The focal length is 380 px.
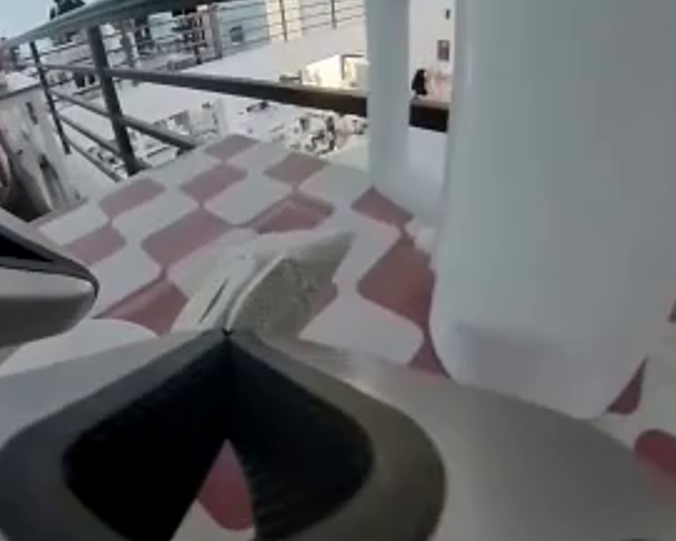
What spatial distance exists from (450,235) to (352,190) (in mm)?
211

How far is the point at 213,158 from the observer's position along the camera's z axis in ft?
1.636

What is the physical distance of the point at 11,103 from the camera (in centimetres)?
116.4

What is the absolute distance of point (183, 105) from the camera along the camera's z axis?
391.9 cm

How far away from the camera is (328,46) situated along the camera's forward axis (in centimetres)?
518.7

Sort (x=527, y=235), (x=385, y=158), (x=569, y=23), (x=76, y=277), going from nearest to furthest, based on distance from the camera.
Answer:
(x=569, y=23) → (x=76, y=277) → (x=527, y=235) → (x=385, y=158)

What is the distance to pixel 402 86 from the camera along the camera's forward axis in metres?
0.215

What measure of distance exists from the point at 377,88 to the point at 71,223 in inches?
15.25

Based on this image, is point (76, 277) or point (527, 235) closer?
point (76, 277)

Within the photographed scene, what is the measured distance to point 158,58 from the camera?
4.052 m

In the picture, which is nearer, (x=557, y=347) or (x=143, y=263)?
(x=557, y=347)

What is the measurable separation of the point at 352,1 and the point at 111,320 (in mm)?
6527

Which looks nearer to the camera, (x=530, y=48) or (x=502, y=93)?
(x=530, y=48)

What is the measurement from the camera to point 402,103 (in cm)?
22.4

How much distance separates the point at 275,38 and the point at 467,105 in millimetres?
5579

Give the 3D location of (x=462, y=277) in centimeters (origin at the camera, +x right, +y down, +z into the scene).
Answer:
(6.9, 0.6, 21.9)

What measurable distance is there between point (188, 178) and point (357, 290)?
28.7 centimetres

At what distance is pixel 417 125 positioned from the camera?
0.458 m

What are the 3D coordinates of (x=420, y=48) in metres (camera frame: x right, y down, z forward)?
(1.697, -3.891, 6.164)

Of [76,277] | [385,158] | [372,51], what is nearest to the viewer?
[76,277]

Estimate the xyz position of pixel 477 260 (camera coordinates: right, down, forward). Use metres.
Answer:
(0.073, -0.003, 0.203)

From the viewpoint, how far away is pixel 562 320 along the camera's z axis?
0.183 meters

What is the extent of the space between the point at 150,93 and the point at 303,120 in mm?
2684
